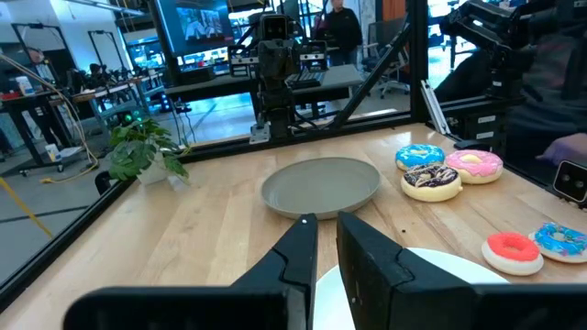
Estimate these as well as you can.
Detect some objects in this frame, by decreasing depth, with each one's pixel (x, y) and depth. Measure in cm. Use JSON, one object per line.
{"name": "computer monitor", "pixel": [145, 53], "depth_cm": 470.0}
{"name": "computer monitor", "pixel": [191, 27], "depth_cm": 126.9}
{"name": "green potted plant", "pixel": [145, 150], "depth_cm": 62.8}
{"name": "blue donut", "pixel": [406, 157], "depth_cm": 52.6}
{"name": "gray plate", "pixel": [324, 187], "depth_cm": 50.7}
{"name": "pink donut", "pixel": [475, 167], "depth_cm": 44.6}
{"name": "chocolate donut", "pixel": [429, 182], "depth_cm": 42.7}
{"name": "blue donut", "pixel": [564, 241], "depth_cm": 29.6}
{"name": "red donut", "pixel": [511, 253], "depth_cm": 28.9}
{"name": "white plate", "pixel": [332, 311], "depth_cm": 27.0}

